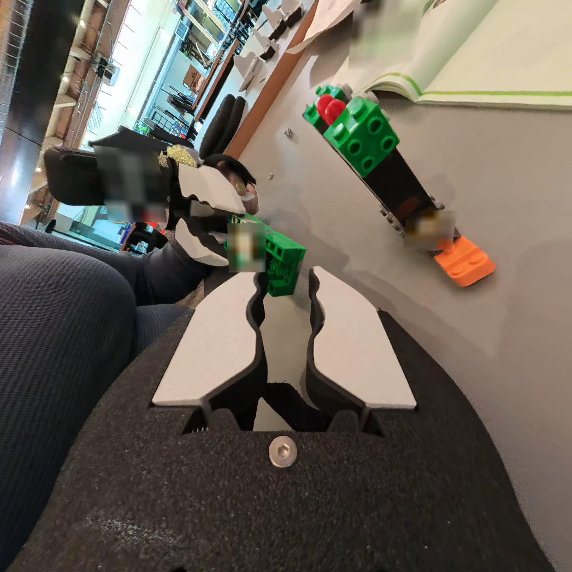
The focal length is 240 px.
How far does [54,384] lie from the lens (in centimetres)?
19.0

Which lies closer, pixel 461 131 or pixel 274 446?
pixel 274 446

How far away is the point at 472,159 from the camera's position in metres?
0.135

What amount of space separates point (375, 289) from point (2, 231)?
421 mm

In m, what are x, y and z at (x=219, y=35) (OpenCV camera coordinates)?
(-1.301, -4.922, 4.711)

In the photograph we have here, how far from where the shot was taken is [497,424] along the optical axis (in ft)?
0.294

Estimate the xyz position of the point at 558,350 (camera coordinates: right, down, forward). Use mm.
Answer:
(96, 23, 85)

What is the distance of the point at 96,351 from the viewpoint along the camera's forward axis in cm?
22.8

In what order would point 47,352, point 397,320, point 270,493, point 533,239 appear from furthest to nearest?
point 47,352 → point 397,320 → point 533,239 → point 270,493

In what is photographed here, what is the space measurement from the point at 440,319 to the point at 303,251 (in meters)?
0.078

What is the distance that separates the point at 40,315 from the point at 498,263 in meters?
0.325

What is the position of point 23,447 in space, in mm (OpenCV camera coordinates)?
(-177, 109, 161)

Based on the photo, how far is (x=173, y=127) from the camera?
14.349ft

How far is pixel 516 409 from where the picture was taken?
0.087 meters

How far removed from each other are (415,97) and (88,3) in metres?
7.109

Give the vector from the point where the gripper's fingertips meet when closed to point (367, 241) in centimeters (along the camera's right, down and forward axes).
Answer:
(5.8, -2.2, 2.7)

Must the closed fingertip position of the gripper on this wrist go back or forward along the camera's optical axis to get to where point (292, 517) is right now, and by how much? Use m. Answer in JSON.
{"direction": "back", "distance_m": 0.102}

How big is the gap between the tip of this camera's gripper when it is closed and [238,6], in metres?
6.877

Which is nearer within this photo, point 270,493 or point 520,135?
point 270,493

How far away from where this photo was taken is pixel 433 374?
7.0 cm

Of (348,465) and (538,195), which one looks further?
(538,195)

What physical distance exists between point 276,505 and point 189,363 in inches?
1.72

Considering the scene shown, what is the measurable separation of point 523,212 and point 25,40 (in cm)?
553.4

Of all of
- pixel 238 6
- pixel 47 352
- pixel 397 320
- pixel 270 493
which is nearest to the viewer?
pixel 270 493

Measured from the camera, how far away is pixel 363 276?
16.2 centimetres

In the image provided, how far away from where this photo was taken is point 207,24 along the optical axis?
471.7 cm

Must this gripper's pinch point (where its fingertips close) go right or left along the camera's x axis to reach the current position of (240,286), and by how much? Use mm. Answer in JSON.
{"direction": "left", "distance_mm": 21}
